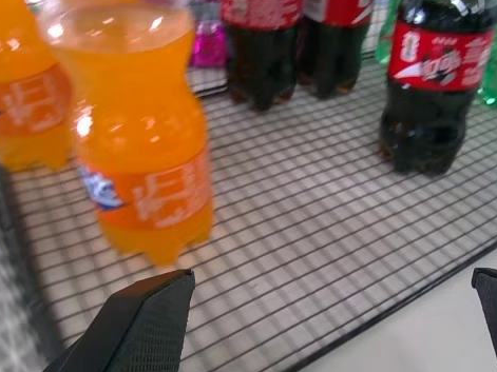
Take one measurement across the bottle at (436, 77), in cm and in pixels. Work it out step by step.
Real size ~ 5.5 cm
Opposite edges: (389, 69), (478, 84)
Size in pixels = sqrt((478 - 389)**2 + (84 - 69)**2) = 90 px
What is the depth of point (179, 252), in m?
0.229
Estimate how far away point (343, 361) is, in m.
0.195
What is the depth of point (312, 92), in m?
0.378
